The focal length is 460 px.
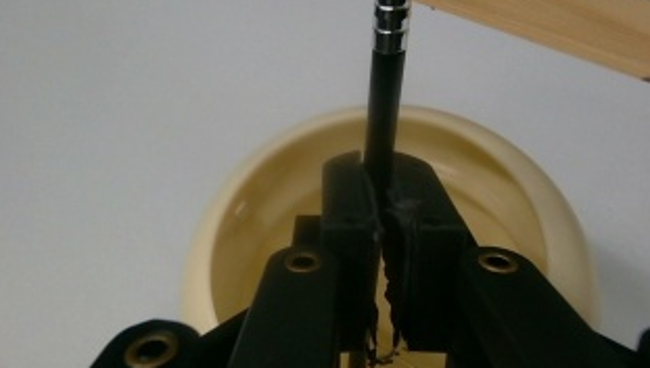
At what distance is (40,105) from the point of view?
324 mm

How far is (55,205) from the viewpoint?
267mm

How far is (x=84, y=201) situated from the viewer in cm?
26.5

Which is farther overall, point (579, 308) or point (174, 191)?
point (174, 191)

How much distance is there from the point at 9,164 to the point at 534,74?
0.331 m

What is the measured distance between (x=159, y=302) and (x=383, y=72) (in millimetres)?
182

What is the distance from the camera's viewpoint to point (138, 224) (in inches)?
9.78

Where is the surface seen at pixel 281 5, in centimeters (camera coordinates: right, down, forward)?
(-3.3, -13.5, 33.9)

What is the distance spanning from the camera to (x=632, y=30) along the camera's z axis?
0.287m

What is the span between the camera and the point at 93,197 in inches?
10.46

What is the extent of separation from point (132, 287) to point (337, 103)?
15.0cm

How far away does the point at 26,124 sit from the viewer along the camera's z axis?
315 mm

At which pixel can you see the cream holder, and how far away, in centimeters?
(523,193), 11.2 centimeters

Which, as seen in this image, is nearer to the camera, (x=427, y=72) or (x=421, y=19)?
(x=427, y=72)

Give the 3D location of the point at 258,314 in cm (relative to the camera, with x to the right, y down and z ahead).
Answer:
(-0.9, 1.8, 6.2)

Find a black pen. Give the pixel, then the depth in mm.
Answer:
(387,78), 83 mm

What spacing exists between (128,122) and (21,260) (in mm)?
102

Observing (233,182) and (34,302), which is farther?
(34,302)

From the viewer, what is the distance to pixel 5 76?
13.91 inches
